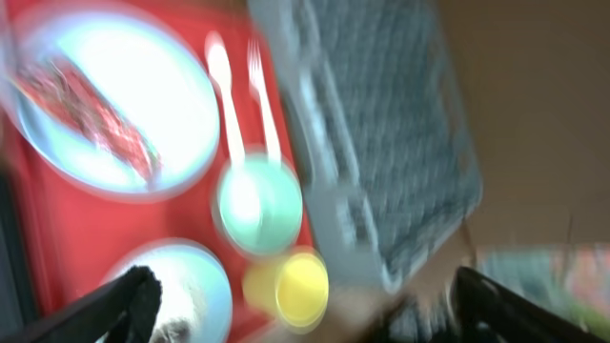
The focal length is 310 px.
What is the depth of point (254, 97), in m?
0.43
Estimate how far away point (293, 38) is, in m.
0.43
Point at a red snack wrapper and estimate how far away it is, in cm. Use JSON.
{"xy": [51, 81], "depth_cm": 26.4}
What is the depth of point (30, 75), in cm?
25.2
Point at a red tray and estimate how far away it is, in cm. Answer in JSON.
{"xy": [86, 229], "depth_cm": 27.6}
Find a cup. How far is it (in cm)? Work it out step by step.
Location: (284, 284)
Edges: (251, 305), (328, 284)
Size in the image = √((328 - 251)² + (305 - 284)²) = 80 px
Actual size ≈ 9.4 cm
Depth = focal length × actual size / size in the image = 310 × 9.4 / 80 = 36.4 cm
